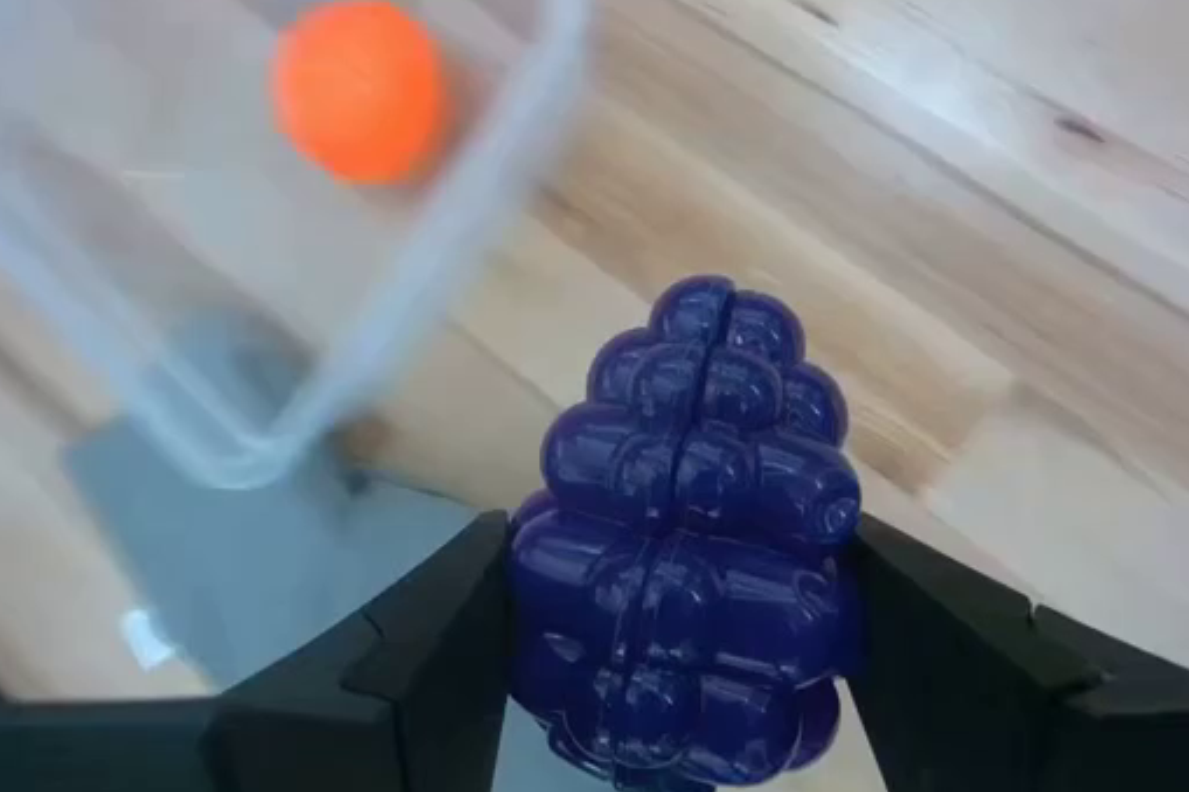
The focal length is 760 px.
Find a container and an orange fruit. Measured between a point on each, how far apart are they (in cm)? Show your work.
Container: pixel (110, 160), depth ~ 29.6 cm
Orange fruit: pixel (358, 75), depth ~ 21.4 cm
Offset across the image ~ 12.5 cm
Depth offset = 29.6 - 21.4 = 8.2 cm
Total distance = sqrt(offset across the image**2 + depth offset**2) = sqrt(12.5**2 + 8.2**2) = 14.9 cm
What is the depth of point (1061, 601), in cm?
20.6
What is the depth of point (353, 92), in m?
0.21
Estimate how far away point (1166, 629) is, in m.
0.20
